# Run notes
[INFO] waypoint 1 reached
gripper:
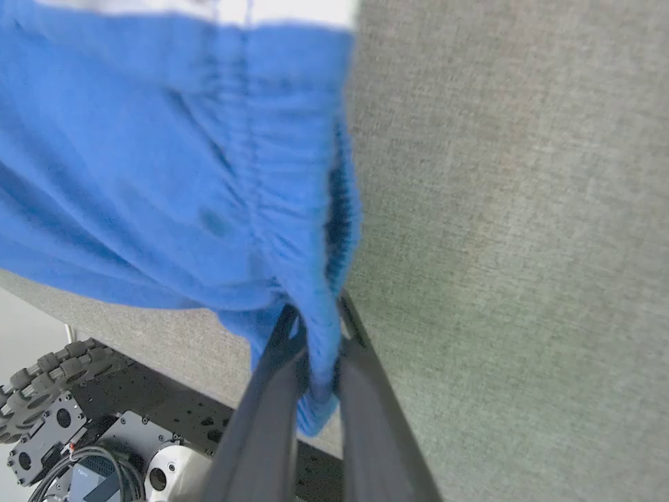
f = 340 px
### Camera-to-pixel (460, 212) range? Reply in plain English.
Looking through the camera, pixel (460, 212) is about 111 millimetres away.

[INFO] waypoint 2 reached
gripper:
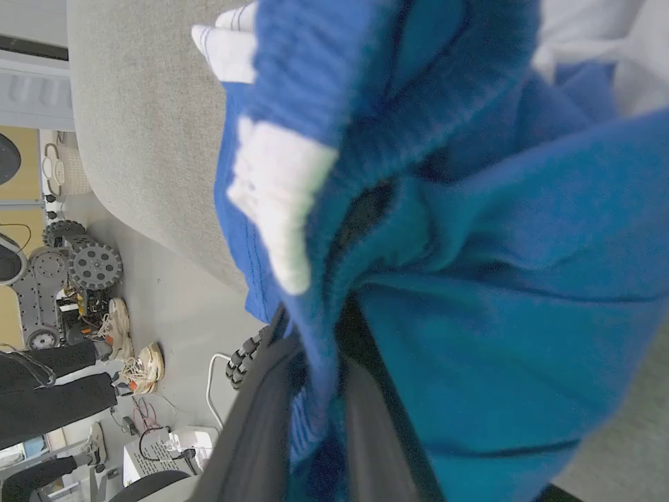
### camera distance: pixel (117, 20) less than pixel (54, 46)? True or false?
true

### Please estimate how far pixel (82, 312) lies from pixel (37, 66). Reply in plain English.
As the crow flies, pixel (82, 312) to pixel (37, 66) is 1142 millimetres.

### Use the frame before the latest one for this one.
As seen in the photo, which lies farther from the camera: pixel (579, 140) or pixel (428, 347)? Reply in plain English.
Comparing pixel (579, 140) with pixel (428, 347), the object at greater depth is pixel (428, 347).

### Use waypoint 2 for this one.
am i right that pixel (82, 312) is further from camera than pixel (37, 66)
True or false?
true

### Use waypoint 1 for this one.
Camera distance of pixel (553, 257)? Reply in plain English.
The z-distance from the camera to pixel (553, 257) is 106 millimetres.

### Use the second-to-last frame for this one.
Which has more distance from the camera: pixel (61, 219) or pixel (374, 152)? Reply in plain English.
Comparing pixel (61, 219) and pixel (374, 152), the more distant object is pixel (61, 219).

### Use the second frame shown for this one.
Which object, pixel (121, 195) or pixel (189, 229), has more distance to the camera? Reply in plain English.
Looking at pixel (121, 195) and pixel (189, 229), the one further back is pixel (121, 195).

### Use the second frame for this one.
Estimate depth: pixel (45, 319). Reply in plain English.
Pixel (45, 319) has a depth from the camera of 1504 millimetres.

